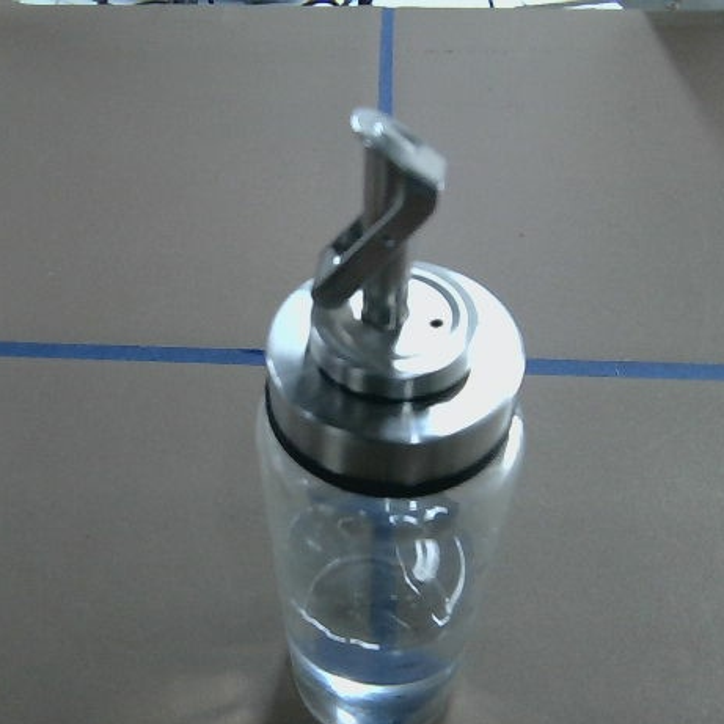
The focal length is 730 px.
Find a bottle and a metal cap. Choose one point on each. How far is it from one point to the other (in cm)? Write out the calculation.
Bottle: at (391, 420), depth ~ 13.2 cm
Metal cap: at (398, 357), depth ~ 13.2 cm
Gap across the image ~ 1.1 cm
Depth gap = 13.2 - 13.2 = 0.0 cm
Distance = sqrt(gap across the image**2 + depth gap**2) = sqrt(1.1**2 + 0.0**2) = 1.1 cm
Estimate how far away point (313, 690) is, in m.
0.232
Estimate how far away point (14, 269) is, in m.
0.410
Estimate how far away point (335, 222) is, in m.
0.434
